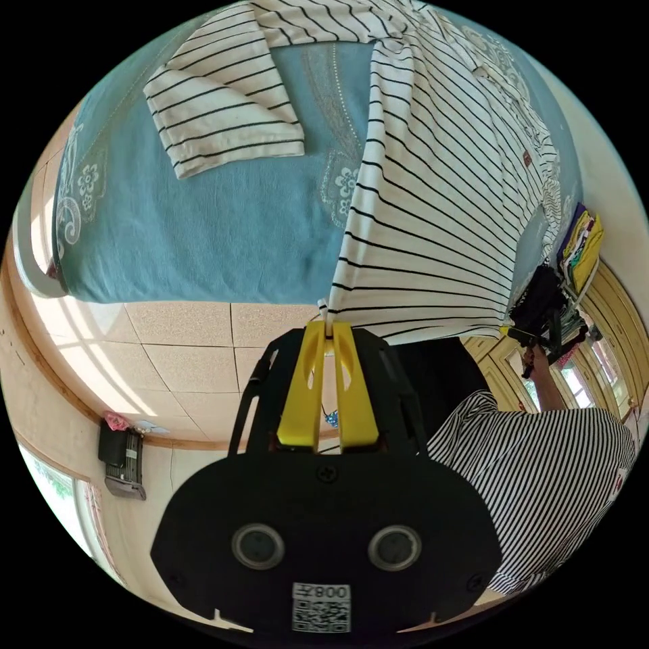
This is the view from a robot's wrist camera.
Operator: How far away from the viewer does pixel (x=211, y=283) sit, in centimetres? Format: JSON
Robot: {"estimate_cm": 18.3}
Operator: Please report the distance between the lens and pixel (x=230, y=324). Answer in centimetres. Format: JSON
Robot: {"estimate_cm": 82.1}
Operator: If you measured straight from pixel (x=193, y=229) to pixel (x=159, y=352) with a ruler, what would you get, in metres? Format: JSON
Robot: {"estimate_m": 1.069}
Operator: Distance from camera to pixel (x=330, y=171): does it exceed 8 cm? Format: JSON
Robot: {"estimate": true}
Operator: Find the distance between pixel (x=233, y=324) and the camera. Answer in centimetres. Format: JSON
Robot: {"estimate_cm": 82.5}
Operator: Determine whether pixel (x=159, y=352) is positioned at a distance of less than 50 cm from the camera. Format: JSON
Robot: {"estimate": false}
